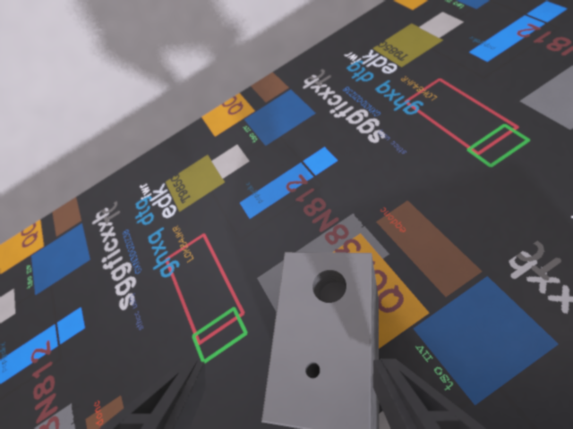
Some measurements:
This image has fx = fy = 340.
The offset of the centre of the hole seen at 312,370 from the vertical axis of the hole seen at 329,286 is 1.2 inches.
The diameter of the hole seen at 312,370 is 0.2 inches.
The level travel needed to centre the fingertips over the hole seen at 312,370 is 0.2 inches.
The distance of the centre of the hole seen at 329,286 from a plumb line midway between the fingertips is 1.3 inches.
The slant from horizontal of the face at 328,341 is 0 degrees.
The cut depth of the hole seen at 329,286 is 0.6 inches.
